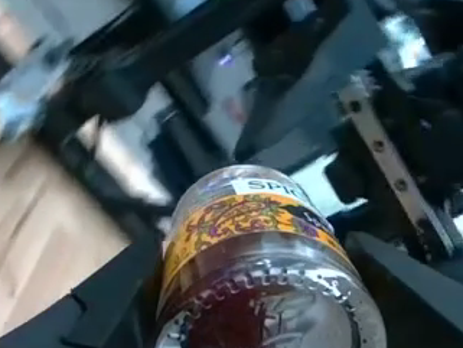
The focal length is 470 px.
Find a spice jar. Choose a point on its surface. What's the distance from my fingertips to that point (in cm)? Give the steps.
Where the fingertips would meet: at (259, 252), depth ~ 11.0 cm
Spice jar: at (271, 347), depth ~ 8.1 cm
Ahead = object depth - fingertip depth = 8.1 - 11.0 = -2.9 cm
Right of the fingertips ~ 0.0 cm
Down from the fingertips ~ 1.2 cm
Straight-line distance = sqrt(ahead**2 + right**2 + down**2) = sqrt((-2.9)**2 + 0.0**2 + 1.2**2) = 3.1 cm
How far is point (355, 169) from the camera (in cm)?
21.7
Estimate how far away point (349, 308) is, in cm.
7.9
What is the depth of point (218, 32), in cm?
53.2
